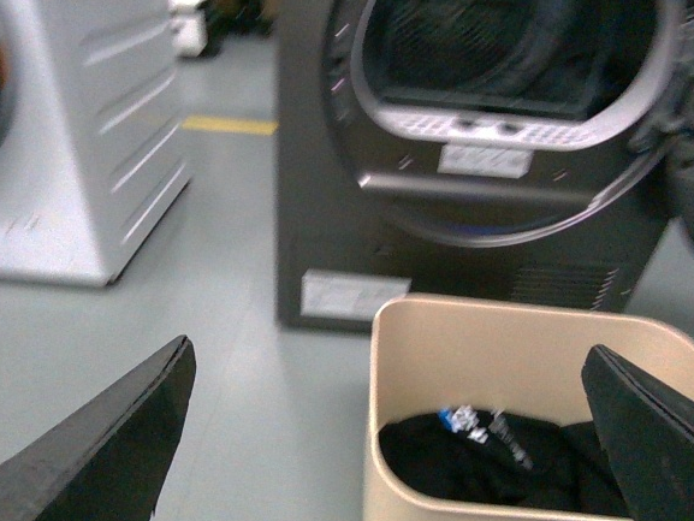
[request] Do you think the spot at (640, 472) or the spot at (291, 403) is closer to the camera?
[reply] spot at (640, 472)
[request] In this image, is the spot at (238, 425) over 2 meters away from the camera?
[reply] no
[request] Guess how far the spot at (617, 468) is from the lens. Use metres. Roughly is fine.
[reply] 0.09
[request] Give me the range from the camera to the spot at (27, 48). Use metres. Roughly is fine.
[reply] 0.69
